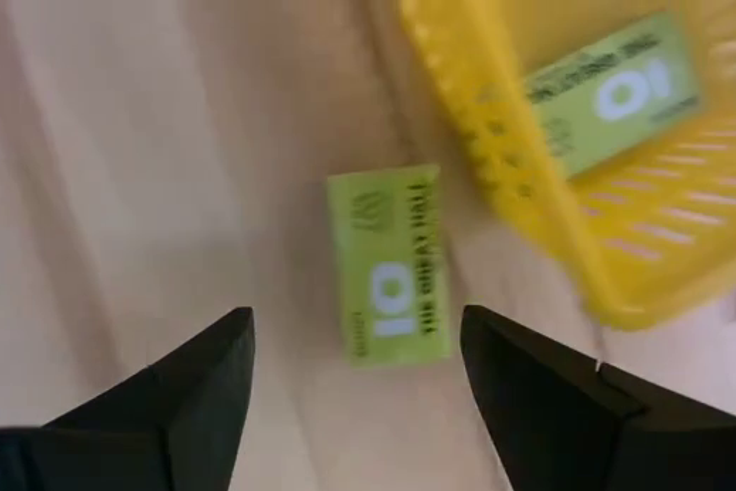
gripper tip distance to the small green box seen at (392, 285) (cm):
1.8
